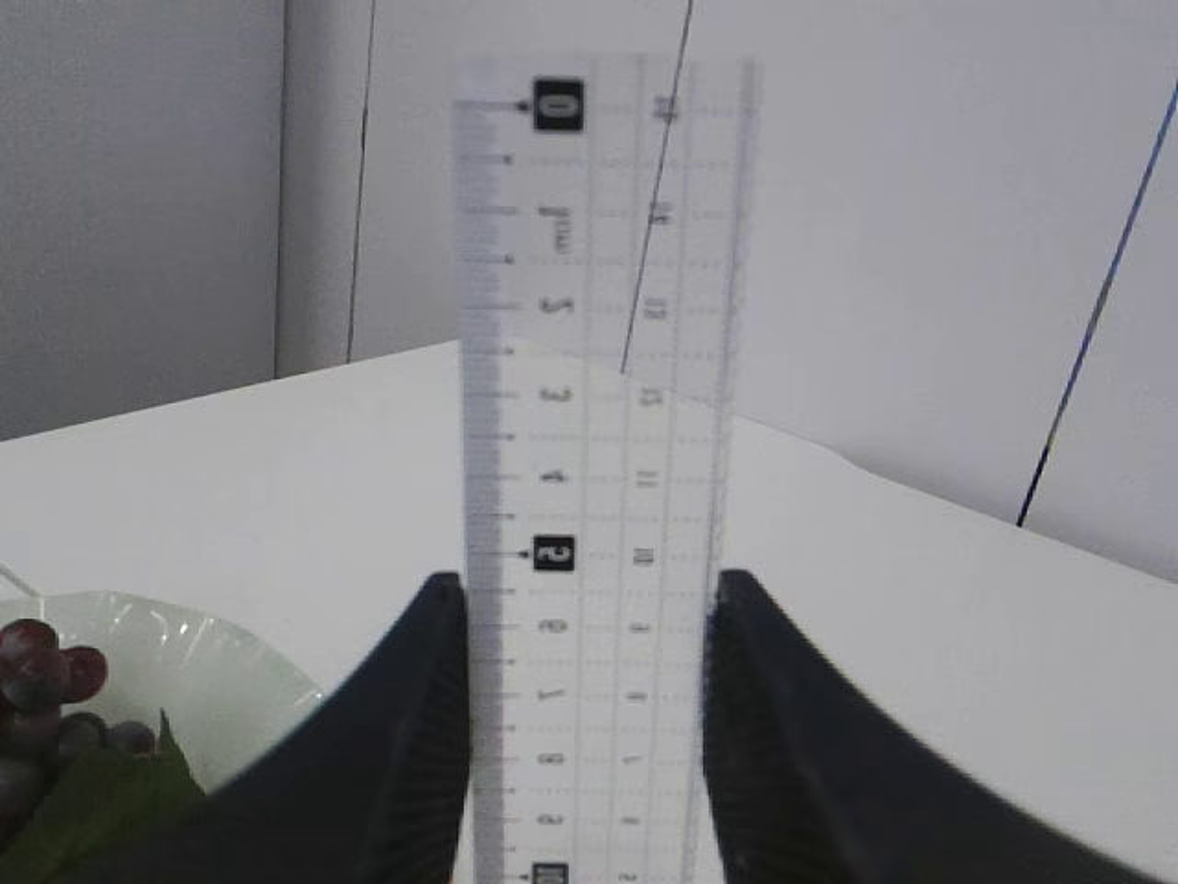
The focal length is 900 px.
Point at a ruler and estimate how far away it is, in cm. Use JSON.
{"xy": [602, 175], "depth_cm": 9.4}
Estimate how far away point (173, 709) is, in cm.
36.9
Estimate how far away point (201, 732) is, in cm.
36.4
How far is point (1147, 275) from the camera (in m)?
0.685
